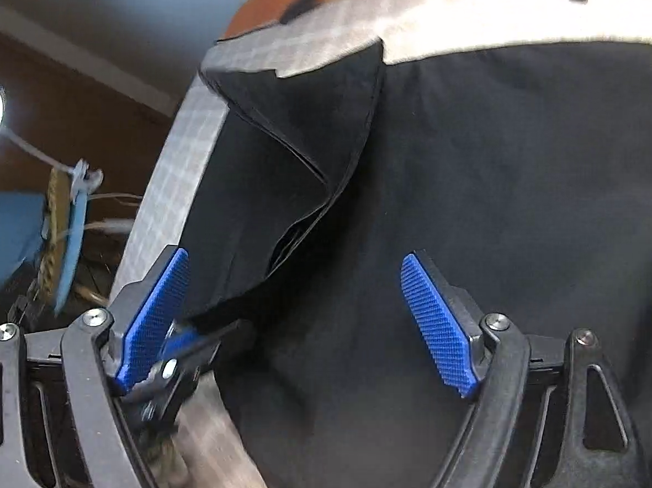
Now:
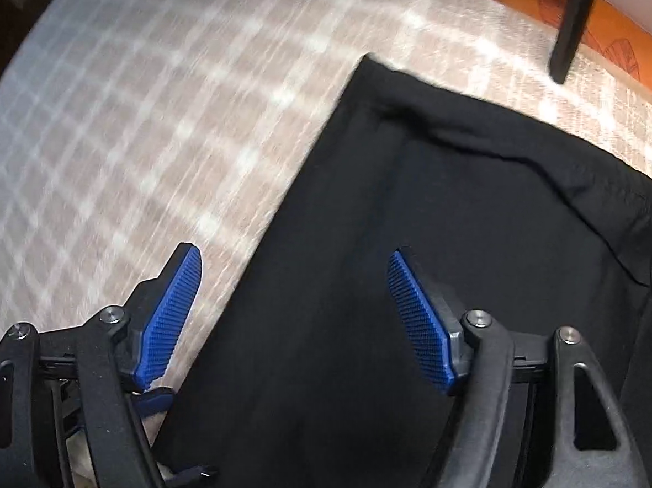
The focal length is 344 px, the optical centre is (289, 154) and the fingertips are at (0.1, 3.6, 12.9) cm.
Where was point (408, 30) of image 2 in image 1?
[429, 22]
